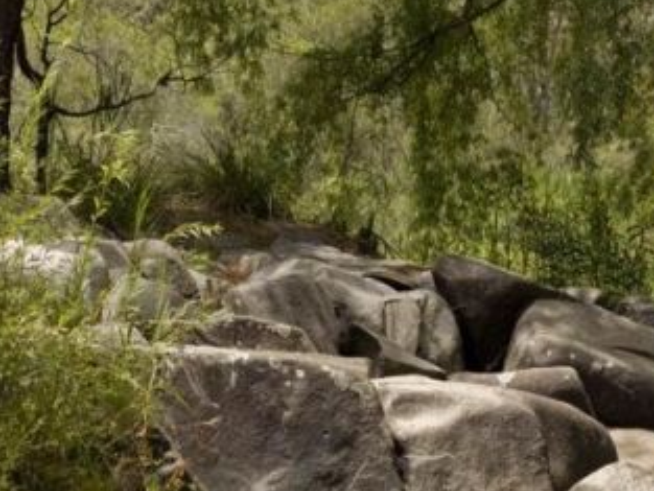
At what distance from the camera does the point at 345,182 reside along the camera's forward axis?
21161 mm

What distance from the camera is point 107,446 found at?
10.1 metres

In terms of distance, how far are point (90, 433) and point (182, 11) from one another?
11.0 m

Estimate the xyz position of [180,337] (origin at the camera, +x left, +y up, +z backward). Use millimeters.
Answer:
(814, -512, -11668)

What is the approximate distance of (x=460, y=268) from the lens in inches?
661

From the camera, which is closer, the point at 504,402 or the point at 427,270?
the point at 504,402

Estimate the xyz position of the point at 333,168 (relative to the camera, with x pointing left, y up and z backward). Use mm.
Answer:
(-66, 806, -21793)

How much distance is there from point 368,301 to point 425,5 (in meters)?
5.58

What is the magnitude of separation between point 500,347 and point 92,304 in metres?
6.30

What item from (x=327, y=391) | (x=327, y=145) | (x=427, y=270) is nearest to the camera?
(x=327, y=391)

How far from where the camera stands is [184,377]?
11492 millimetres

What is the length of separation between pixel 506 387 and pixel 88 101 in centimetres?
1373

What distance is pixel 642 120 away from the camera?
21409mm

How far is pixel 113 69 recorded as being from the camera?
20.4 m

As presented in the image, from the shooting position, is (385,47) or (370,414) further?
(385,47)

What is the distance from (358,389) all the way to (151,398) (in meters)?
2.04

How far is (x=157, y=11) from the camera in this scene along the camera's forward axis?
85.6 feet

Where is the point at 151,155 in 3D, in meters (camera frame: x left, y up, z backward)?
(1.58, 0.81, -18.86)

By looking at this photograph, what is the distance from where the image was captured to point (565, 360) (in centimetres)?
1504

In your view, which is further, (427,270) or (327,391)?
(427,270)

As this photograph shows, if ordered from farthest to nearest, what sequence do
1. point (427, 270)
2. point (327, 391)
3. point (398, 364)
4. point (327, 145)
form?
point (327, 145) > point (427, 270) > point (398, 364) > point (327, 391)

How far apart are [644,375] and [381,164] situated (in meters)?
12.0

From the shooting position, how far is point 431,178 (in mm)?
21346
